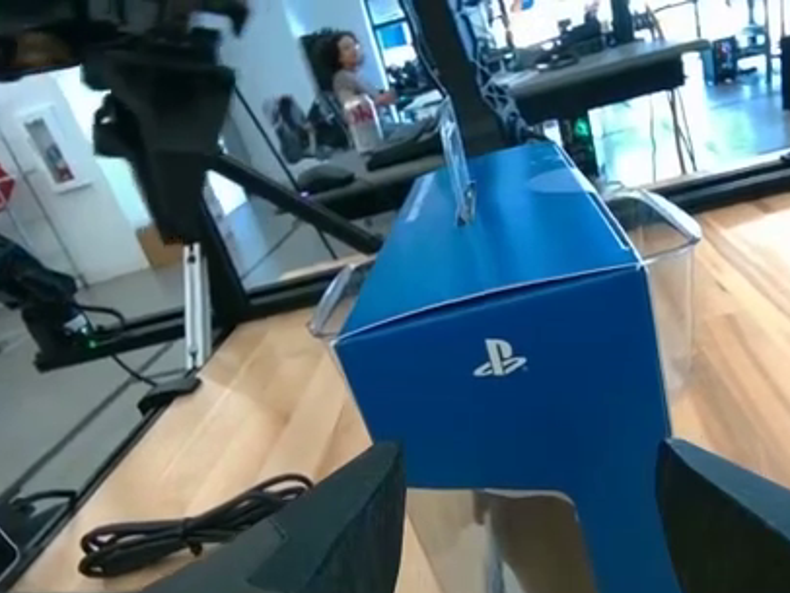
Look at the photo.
wrist view, how much up or down to line the jaws with the blue box located at (495,347)? (Unit: centimetres) up 1.3 cm
How far to the left or right of where the gripper is pointing is the blue box located at (495,347)? (Unit: centimetres) left 0.8 cm
Tell me how much farther the gripper must advance to line up with the blue box located at (495,347). (Unit: centimetres) about 2.3 cm
